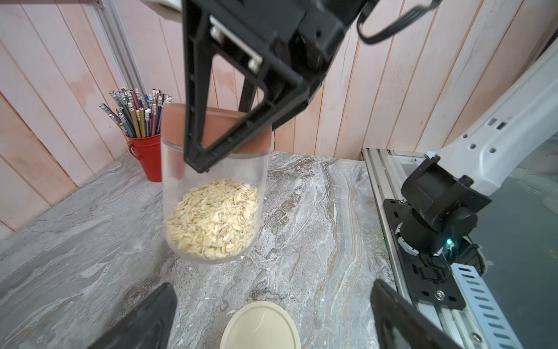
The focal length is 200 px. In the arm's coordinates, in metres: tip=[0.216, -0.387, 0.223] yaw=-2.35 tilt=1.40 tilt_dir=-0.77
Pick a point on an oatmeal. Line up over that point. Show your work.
Oatmeal: pixel (214, 220)
Where the gripper would land: below the image
Error right in the image ≈ -0.044 m
Error up in the image ≈ 0.052 m
Image right, in the arm's axes = (cos(yaw), sin(yaw)) = (cos(-2.35), sin(-2.35)) = (-0.703, -0.711)
Image up, in the arm's axes = (-sin(yaw), cos(yaw)) = (0.711, -0.703)
Move = error right × image right + error up × image up = -0.044 × (-0.703, -0.711) + 0.052 × (0.711, -0.703) = (0.068, -0.005) m
Goal = tip + move = (0.216, -0.387) + (0.068, -0.005) = (0.284, -0.392) m
Distance to move = √(0.068² + (-0.005)²) = 0.068 m
Already lined up (within 0.02 m)? 0.068 ≥ 0.02, so no
